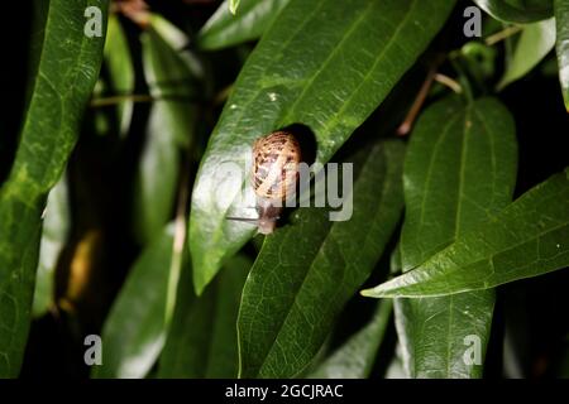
What's the distance from my viewpoint to the snail shell in meters? Roughly is fine.
0.37 m
depth from camera for the green leaf seen at (446,219)
(in meters) Roughly is fine.
0.35 m
